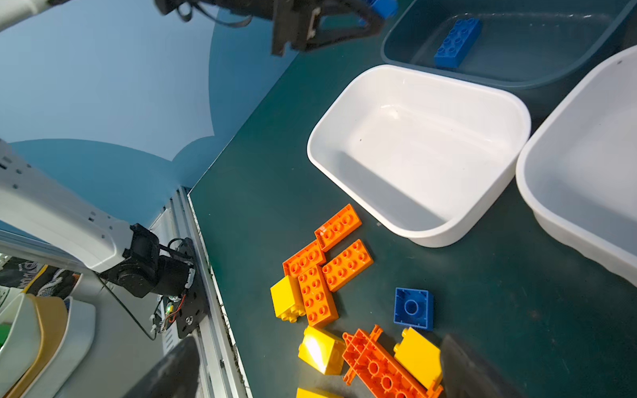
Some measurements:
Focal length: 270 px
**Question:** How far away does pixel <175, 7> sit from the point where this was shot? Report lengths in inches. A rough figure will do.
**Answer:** 10in

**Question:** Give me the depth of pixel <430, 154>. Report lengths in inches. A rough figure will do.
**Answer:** 14in

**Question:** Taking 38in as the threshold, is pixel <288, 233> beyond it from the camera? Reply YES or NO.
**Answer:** NO

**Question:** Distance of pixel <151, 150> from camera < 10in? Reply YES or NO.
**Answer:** NO

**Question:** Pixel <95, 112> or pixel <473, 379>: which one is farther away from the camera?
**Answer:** Pixel <95, 112>

